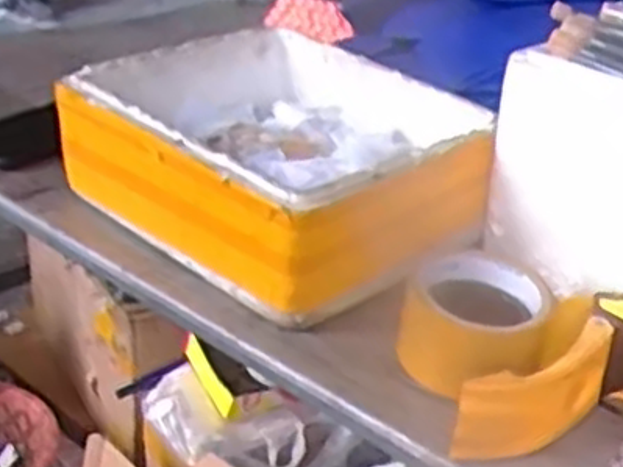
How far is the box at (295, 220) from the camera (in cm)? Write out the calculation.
Endpoints: (65, 77), (472, 243)
True size ≈ 36.0 cm
Size in the image = √((472 - 65)² + (243 - 77)²) = 440 px
Focal length ≈ 990 px
Depth = focal length × true size / size in the image = 990 × 36.0 / 440 = 81.0 cm
